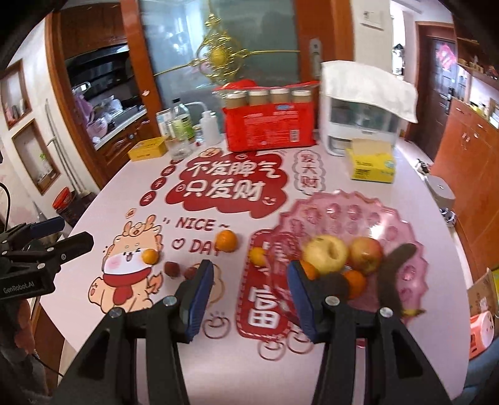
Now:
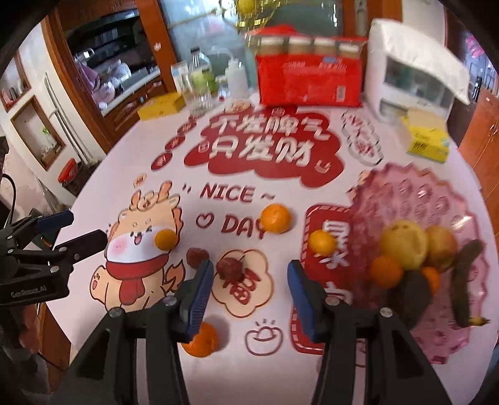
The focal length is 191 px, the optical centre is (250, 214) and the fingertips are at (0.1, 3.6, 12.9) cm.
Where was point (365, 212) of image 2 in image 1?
[291, 232]
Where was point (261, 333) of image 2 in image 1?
[214, 322]
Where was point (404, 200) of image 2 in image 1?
[333, 219]
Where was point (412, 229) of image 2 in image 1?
[328, 240]
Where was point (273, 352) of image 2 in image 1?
[223, 336]
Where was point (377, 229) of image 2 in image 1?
[305, 244]
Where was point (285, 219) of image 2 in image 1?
[234, 241]
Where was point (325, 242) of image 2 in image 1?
[262, 256]
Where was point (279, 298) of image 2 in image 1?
[227, 296]
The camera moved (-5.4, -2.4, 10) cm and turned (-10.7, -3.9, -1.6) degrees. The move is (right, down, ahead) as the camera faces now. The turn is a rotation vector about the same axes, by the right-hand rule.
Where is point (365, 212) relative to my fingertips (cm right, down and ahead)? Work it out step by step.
Same point in image 1: (291, 232)
Lens distortion: too large to triangulate
Estimated depth: about 19.7 cm
Right of the camera: about 13.6 cm
Down from the camera: about -0.2 cm
Offset = (right, down, depth) - fingertips = (13.6, -0.2, 19.7) - (0.1, 3.6, 12.9) = (13.5, -3.8, 6.8) cm
Between the fingers? no
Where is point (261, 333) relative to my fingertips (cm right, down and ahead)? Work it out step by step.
Same point in image 1: (214, 322)
Lens distortion: noticeable, but triangulation still works here
With the camera's turn undone = (214, 322) rotated by (10.7, 3.9, 1.6) degrees = (227, 277)
Shift in y = 277 - 333 = -56 px
Pixels from centre = 277 - 214 = 63 px
Depth = (focal length * move down - pixels from centre * move ahead) / shift = (191 * (-2.4) - 63 * 10) / (-56) = (-458.4 - 630) / (-56) = -1088.4 / (-56) = 19.4 cm
Right of the camera: about 1.3 cm
Down from the camera: about 14.1 cm
Offset = (right, down, depth) - fingertips = (1.3, 14.1, 19.4) - (0.1, 3.6, 12.9) = (1.2, 10.5, 6.5) cm
Between the fingers? no
